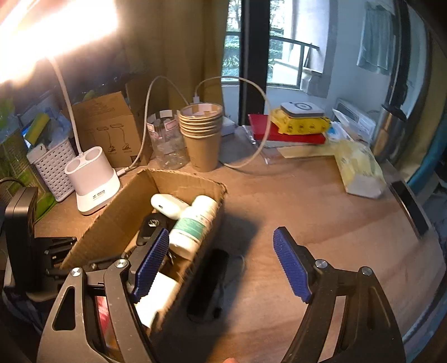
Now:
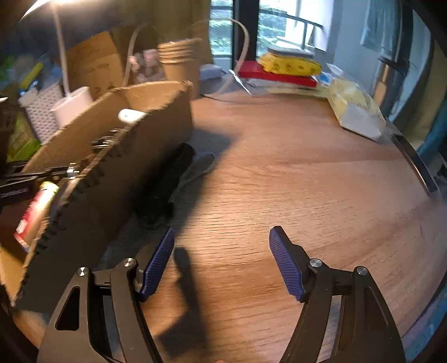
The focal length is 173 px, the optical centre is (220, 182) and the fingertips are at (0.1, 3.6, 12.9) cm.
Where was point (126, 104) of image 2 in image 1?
[154, 186]
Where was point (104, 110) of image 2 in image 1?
[133, 194]
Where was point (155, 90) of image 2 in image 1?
[186, 180]
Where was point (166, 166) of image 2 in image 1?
[207, 270]
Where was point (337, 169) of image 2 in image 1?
[342, 242]
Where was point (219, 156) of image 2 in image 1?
[248, 246]
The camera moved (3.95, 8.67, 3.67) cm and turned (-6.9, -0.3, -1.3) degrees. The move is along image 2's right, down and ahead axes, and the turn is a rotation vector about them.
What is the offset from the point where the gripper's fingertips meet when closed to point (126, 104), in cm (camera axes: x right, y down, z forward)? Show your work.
Same point in image 1: (154, 186)
Lens distortion: too large to triangulate
Depth ≈ 21.2 cm
Right of the camera ≈ -14.1 cm
Down from the camera ≈ -11.7 cm
Offset = (right, down, depth) - fingertips = (-14.1, -11.7, 21.2) - (0.1, 3.6, 12.9) = (-14.2, -15.3, 8.3) cm
Is that point where the fingertips would close? no
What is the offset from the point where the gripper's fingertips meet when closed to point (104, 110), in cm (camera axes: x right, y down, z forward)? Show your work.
Same point in image 1: (133, 194)
Lens distortion: too large to triangulate
Depth ≈ 18.3 cm
Right of the camera ≈ -16.1 cm
Down from the camera ≈ -10.0 cm
Offset = (right, down, depth) - fingertips = (-16.1, -10.0, 18.3) - (0.1, 3.6, 12.9) = (-16.2, -13.6, 5.4) cm
Is that point where the fingertips would close? no
